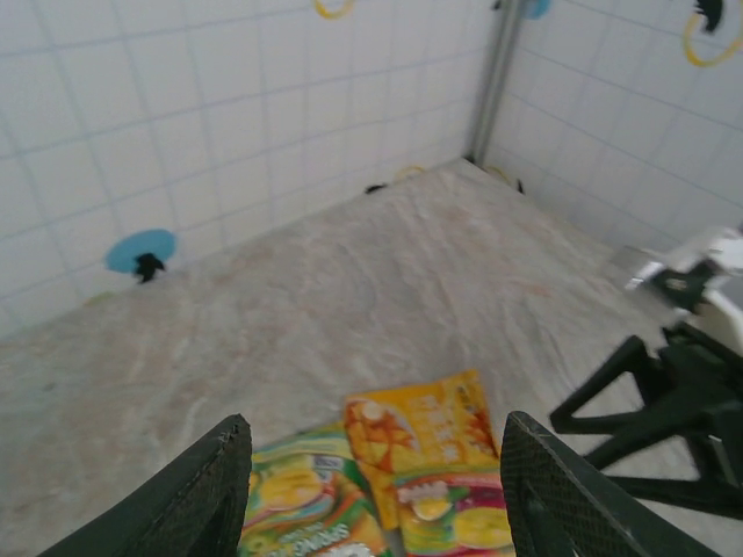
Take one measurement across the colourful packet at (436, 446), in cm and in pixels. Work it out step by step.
True span ≈ 13.0 cm
Edge pixels: (359, 465), (490, 434)
Span in pixels = sqrt((490 - 359)^2 + (465 - 434)^2) = 135 px
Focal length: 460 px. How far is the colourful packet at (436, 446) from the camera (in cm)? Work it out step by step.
Depth = focal length * true span / span in pixels = 460 * 13.0 / 135 = 44.3 cm
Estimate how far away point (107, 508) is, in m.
0.388
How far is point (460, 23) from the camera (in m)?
0.700
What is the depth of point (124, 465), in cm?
41.6
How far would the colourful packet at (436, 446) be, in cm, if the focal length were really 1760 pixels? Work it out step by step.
Depth = focal length * true span / span in pixels = 1760 * 13.0 / 135 = 169.5 cm
